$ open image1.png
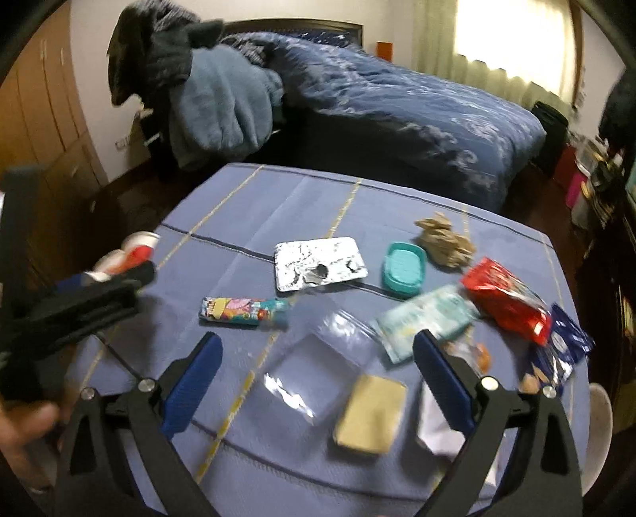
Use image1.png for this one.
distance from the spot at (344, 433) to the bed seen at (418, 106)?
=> 0.613 meters
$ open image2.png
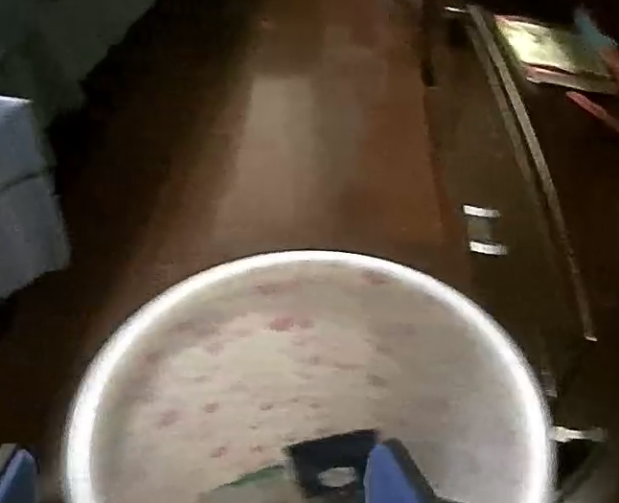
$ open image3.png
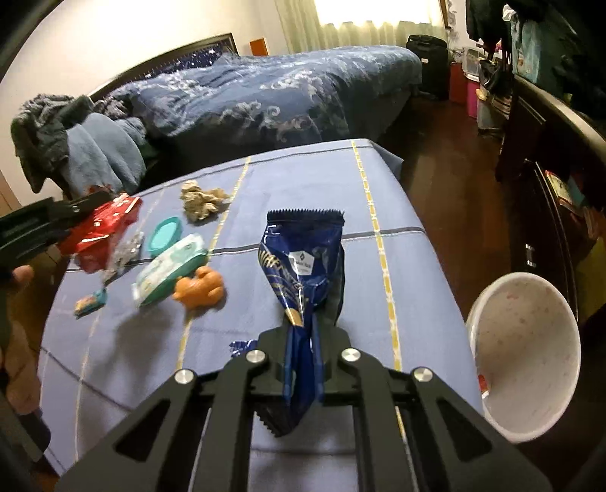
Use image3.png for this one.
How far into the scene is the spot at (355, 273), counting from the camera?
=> 0.172 meters
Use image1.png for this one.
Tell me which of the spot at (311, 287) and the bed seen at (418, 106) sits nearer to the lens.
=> The spot at (311, 287)
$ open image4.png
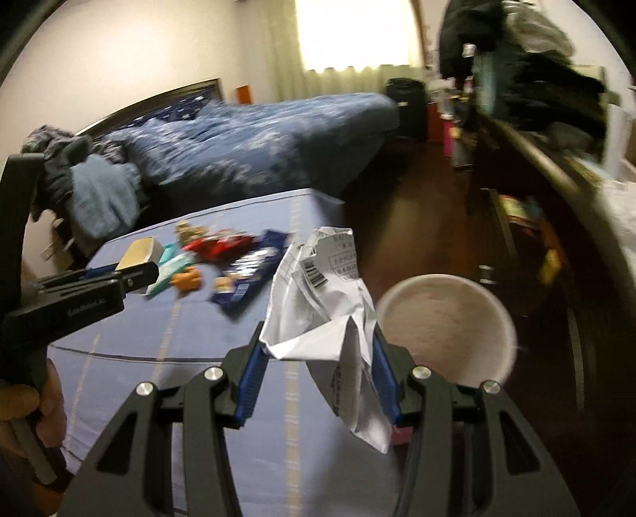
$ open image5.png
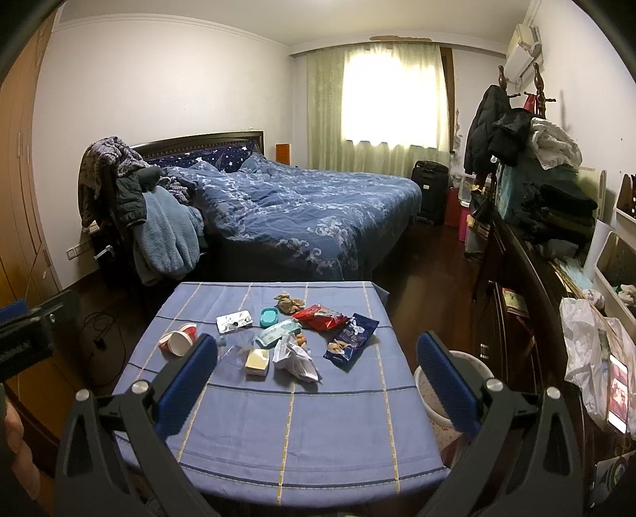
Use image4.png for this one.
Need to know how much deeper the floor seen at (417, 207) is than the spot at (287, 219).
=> 0.933 meters
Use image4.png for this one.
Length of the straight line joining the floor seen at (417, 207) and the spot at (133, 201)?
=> 1.428 meters
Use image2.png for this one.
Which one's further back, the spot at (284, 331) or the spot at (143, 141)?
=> The spot at (143, 141)
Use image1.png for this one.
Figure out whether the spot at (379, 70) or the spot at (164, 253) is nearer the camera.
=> The spot at (164, 253)
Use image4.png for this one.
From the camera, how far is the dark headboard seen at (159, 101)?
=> 1.632 meters
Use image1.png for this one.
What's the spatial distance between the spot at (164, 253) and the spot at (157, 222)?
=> 1.107 meters
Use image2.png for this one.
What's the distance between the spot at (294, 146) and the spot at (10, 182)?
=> 0.739 meters
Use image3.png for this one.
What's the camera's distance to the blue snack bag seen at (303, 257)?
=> 0.122 meters
